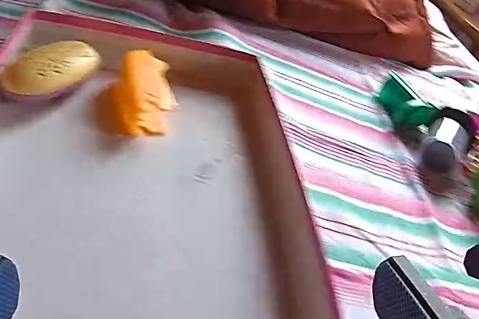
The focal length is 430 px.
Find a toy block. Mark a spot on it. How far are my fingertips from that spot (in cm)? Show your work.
Where the fingertips would meet: at (193, 244), depth ≈ 13.1 cm
Toy block: at (138, 103), depth ≈ 25.9 cm
Forward = object depth − fingertip depth = 25.9 − 13.1 = 12.8 cm
Right of the fingertips ≈ -3.4 cm
Down from the fingertips ≈ -5.3 cm
Straight-line distance = √(forward² + right² + down²) = √(12.8² + (-3.4)² + (-5.3)²) = 14.3 cm
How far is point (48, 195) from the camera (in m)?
0.215
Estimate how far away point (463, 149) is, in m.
0.354
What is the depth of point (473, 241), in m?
0.303
